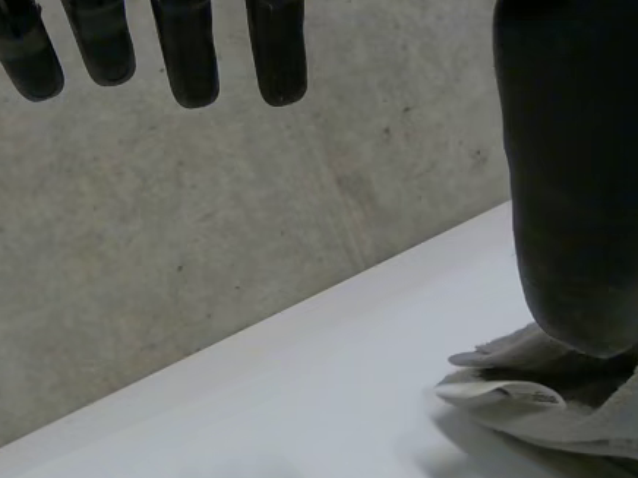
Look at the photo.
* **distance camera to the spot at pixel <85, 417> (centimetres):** 59.5
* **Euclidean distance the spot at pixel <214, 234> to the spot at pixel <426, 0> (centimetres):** 40.8
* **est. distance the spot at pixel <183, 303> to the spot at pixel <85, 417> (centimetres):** 16.3
